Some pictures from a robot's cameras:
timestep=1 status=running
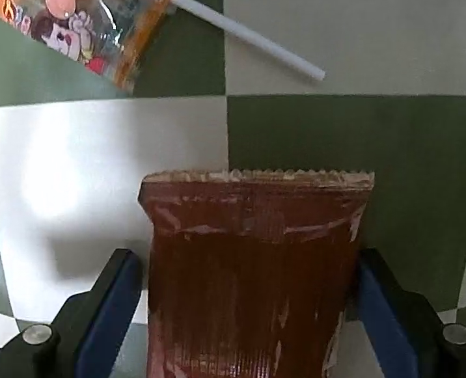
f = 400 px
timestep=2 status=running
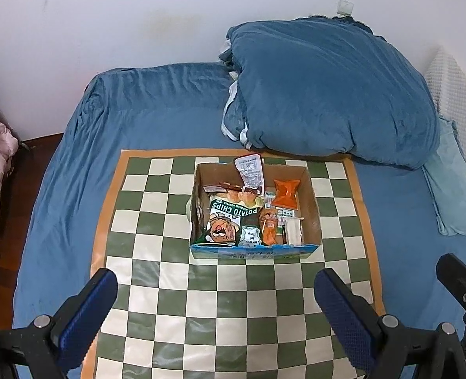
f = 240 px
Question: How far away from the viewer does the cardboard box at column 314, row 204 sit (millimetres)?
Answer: 649

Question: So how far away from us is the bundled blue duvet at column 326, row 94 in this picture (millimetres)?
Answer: 673

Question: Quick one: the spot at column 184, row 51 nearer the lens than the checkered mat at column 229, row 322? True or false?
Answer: False

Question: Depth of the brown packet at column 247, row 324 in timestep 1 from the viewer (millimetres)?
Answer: 101

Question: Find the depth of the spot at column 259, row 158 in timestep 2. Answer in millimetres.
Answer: 681

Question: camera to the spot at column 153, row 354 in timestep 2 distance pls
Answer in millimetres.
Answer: 477

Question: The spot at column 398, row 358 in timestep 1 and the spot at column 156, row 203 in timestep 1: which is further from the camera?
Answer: spot at column 156, row 203 in timestep 1

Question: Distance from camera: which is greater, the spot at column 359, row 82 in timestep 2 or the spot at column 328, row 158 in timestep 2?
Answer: spot at column 328, row 158 in timestep 2

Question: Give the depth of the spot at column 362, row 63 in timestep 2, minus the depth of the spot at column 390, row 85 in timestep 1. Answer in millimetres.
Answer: 609

